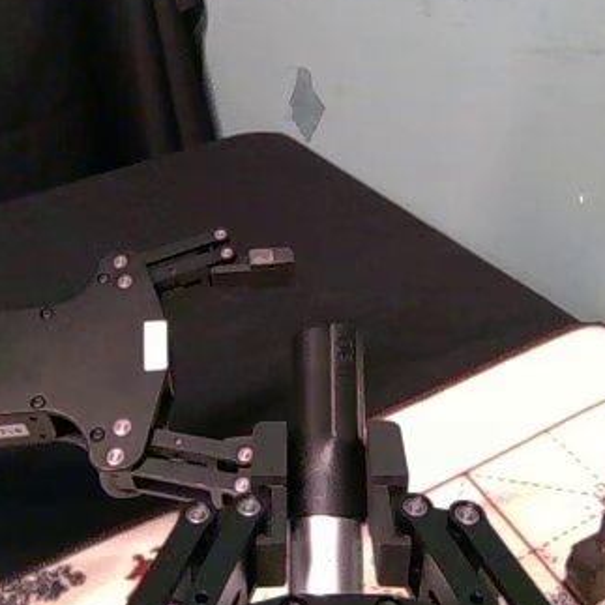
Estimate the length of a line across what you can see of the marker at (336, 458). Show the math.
Actual size ≈ 1.6 cm
Opposite edges: (291, 458), (366, 458)
Apparent size = 366 - 291 = 75 px
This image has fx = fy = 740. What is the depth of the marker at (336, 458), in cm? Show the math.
Distance from the camera = focal length × actual size / apparent size = 740 × 1.6 / 75 = 15.8 cm
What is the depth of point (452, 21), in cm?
48.6
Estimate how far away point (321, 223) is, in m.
0.588
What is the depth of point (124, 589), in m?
0.324
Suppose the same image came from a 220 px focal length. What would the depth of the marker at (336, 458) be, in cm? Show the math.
Distance from the camera = focal length × actual size / apparent size = 220 × 1.6 / 75 = 4.7 cm
